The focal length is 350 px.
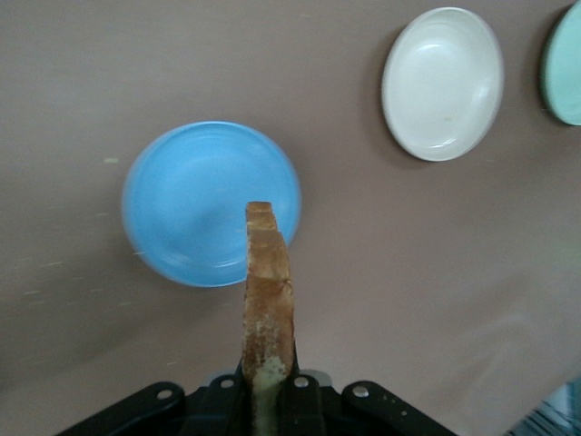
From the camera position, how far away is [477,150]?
0.560 metres

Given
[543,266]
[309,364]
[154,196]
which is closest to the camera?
[154,196]

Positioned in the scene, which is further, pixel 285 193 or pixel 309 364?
pixel 309 364

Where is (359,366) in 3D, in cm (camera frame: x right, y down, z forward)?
(11.1, 24.5, 59.4)

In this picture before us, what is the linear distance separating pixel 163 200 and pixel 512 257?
0.623m

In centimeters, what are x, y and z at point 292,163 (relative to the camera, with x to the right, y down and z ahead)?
(-0.1, -7.7, 45.9)

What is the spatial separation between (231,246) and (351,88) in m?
0.258

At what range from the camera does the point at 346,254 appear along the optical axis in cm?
52.6

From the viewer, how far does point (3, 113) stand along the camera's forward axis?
0.340m

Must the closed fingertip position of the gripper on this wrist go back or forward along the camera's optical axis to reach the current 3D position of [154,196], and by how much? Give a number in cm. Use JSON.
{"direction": "forward", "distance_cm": 23.6}

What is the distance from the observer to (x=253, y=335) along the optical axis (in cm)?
11.7

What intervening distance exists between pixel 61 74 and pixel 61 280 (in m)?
0.222

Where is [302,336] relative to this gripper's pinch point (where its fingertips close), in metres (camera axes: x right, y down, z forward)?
(0.025, 0.113, 0.372)

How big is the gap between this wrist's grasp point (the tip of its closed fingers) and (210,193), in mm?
293

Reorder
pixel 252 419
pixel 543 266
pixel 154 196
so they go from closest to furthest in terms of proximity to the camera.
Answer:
pixel 252 419, pixel 154 196, pixel 543 266

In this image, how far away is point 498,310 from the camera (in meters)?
0.685

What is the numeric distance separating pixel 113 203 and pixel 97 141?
70 millimetres

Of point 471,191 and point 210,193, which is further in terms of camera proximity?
point 471,191

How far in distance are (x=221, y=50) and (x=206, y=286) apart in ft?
0.943

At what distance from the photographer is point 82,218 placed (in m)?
0.388

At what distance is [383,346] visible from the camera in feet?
1.975

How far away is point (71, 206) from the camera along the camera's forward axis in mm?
382

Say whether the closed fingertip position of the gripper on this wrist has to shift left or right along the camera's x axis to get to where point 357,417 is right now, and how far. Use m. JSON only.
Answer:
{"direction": "right", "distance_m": 0.029}

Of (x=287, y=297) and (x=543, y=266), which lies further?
(x=543, y=266)

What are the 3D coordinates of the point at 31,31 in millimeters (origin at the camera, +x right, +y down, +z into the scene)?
(-249, -181, 332)

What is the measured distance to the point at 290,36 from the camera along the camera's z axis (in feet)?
1.363

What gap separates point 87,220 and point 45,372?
0.644 ft
